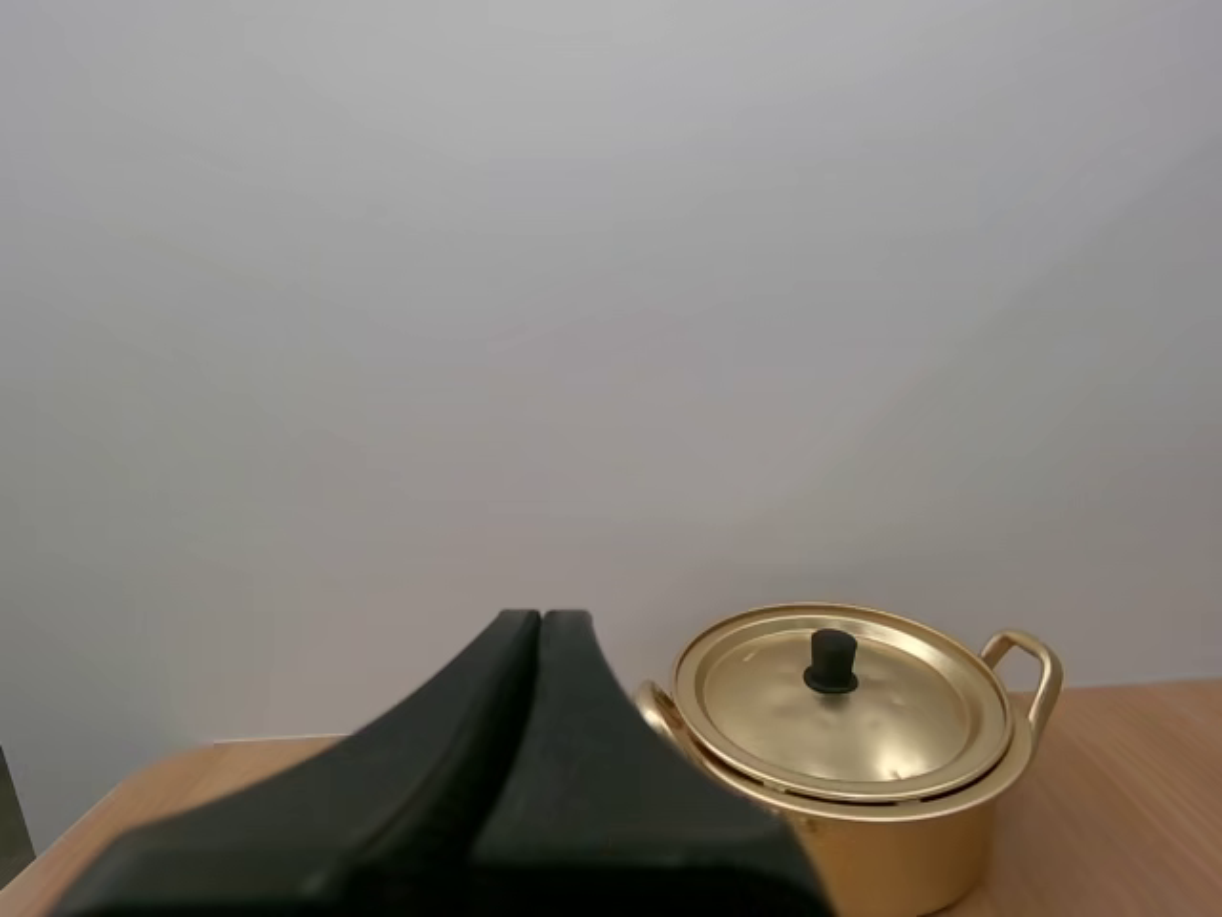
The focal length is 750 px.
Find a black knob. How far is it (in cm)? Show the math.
Location: (833, 648)
Opposite edges: (831, 629), (831, 692)
Apparent size = 692 − 629 = 63 px
Actual size ≈ 3.1 cm
Depth = focal length × actual size ÷ apparent size = 750 × 3.1 ÷ 63 = 36.9 cm
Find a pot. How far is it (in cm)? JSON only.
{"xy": [850, 717], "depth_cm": 35.4}
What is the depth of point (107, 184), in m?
0.432
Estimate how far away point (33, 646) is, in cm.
50.9
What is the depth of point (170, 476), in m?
0.479
